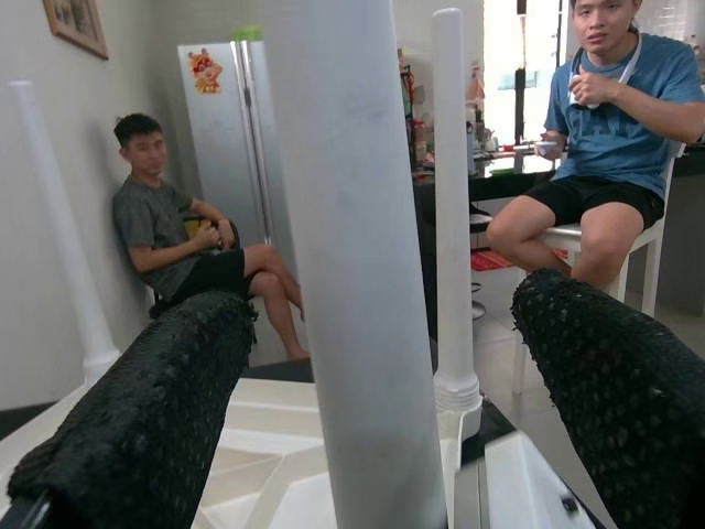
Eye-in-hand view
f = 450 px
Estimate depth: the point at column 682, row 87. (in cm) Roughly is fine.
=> 113
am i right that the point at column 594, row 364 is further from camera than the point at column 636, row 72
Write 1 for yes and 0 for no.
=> 0
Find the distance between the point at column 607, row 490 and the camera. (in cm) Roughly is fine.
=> 7
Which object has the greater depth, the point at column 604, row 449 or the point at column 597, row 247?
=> point at column 597, row 247
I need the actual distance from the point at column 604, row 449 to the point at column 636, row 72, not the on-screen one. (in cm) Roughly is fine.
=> 144
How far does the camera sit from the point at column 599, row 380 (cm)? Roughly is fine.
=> 7
